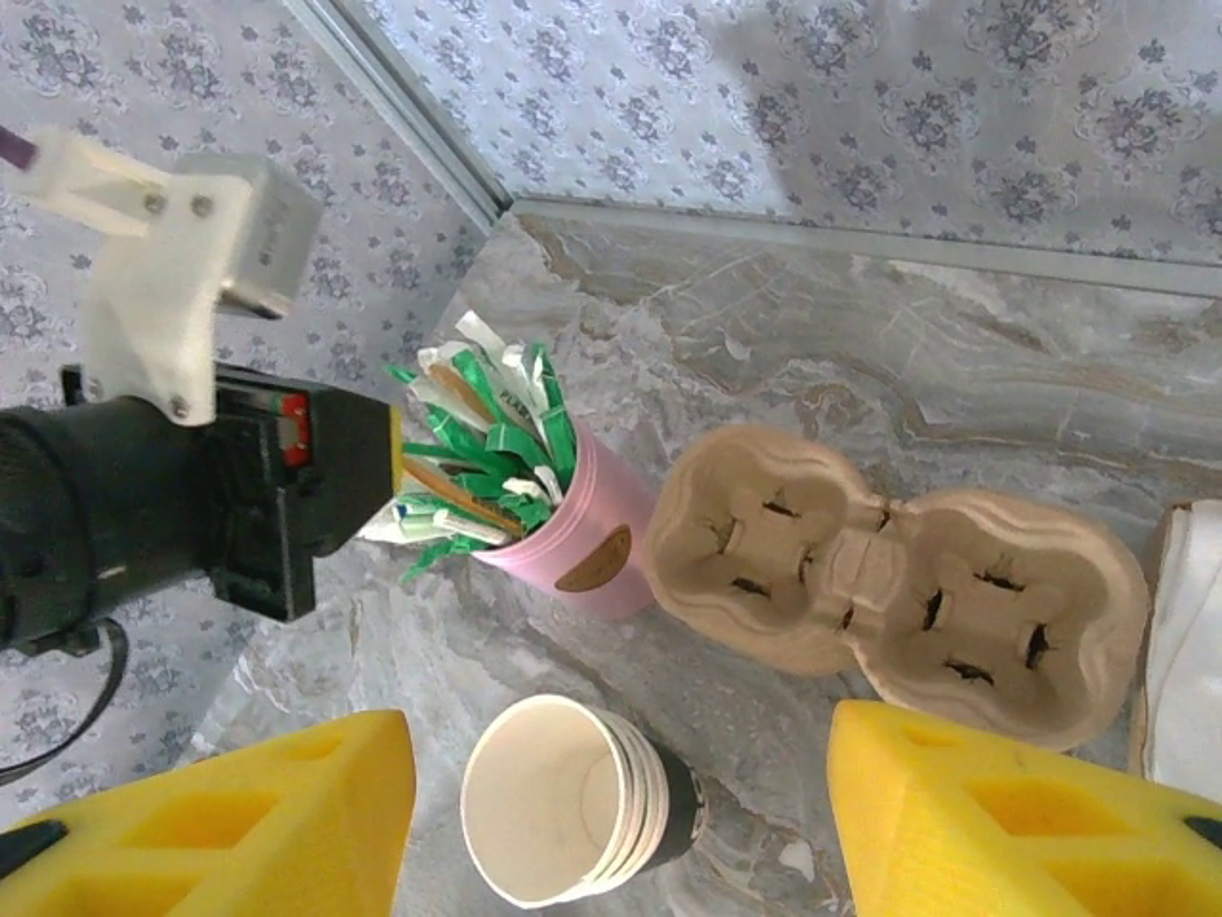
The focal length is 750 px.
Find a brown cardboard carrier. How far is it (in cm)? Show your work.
Pixel: (990, 610)
Opposite edges: (869, 678), (920, 496)
Apparent size = √((920 - 869)² + (678 - 496)²) = 189 px
Physical size ≈ 8.6 cm
Distance from the camera = focal length × physical size / apparent size = 750 × 8.6 / 189 = 34.1 cm
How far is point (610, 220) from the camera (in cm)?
72.5
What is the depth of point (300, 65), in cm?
64.9
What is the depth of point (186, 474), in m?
0.203
